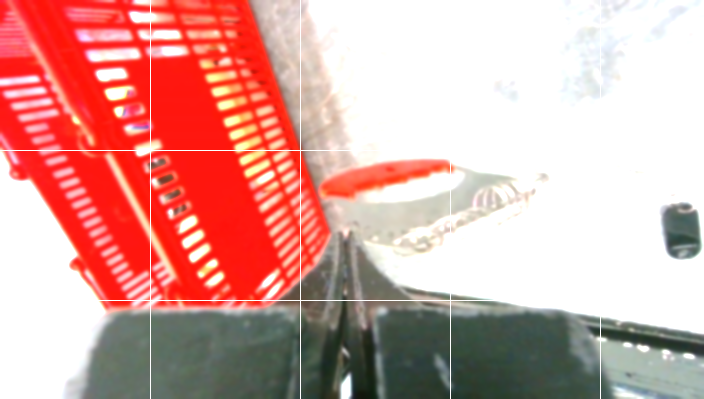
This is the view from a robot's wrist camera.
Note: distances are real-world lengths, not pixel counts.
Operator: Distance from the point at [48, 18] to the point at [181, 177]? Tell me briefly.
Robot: Just about 15 centimetres.
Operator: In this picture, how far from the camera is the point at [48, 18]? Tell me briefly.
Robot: Its depth is about 26 centimetres.
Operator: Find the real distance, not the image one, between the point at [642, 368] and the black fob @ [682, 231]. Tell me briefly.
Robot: I'd say 16 centimetres.
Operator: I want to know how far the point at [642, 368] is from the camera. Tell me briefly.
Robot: Around 35 centimetres.
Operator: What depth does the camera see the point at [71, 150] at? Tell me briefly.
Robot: 50 centimetres.
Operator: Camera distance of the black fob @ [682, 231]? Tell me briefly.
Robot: Approximately 28 centimetres.
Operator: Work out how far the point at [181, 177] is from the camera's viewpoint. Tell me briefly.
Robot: Close to 34 centimetres.
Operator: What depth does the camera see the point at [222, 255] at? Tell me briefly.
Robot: Depth: 37 centimetres.
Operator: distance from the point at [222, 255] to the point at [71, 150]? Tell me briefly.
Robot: Around 32 centimetres, point to point.
